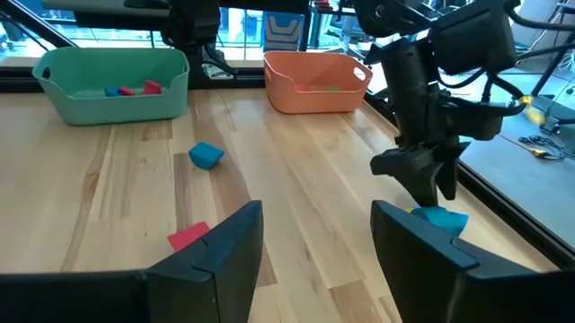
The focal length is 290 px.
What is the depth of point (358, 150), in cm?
48.5
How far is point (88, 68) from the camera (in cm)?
49.3
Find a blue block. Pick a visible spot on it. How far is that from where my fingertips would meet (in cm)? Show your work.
Where the fingertips would meet: at (321, 211), depth ≈ 10.9 cm
Blue block: at (207, 153), depth ≈ 39.2 cm
Ahead = object depth − fingertip depth = 39.2 − 10.9 = 28.3 cm
Right of the fingertips ≈ -12.6 cm
Down from the fingertips ≈ -2.9 cm
Straight-line distance = √(ahead² + right² + down²) = √(28.3² + (-12.6)² + (-2.9)²) = 31.1 cm
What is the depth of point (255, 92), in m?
0.618
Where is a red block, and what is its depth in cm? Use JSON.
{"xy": [150, 86], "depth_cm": 51.2}
